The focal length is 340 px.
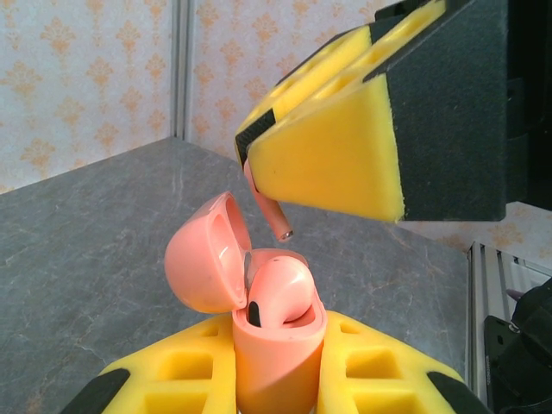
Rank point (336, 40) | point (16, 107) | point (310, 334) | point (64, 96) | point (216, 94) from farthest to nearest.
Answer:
point (216, 94) → point (64, 96) → point (16, 107) → point (336, 40) → point (310, 334)

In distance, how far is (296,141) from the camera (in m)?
0.084

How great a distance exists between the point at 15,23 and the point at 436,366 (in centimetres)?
66.5

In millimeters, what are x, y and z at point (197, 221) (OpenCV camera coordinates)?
(-16, 3, 72)

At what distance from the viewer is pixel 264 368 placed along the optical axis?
0.225 feet

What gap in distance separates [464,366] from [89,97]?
2.440ft

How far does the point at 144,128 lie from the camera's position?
0.791m

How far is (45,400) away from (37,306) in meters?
0.116

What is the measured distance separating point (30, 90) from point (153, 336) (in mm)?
456

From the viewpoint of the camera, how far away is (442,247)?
622mm

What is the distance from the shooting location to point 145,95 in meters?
0.759

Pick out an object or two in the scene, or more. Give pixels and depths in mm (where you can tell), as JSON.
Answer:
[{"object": "coral case", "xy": [276, 354], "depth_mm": 67}, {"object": "coral earbud", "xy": [269, 214]}]

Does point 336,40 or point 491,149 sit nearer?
point 491,149

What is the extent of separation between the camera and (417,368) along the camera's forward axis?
6.2 cm

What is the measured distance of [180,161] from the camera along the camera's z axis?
73.4cm

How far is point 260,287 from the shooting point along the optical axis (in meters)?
0.075

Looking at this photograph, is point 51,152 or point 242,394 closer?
point 242,394

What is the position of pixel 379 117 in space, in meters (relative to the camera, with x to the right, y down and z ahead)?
(0.023, -0.020, 0.074)
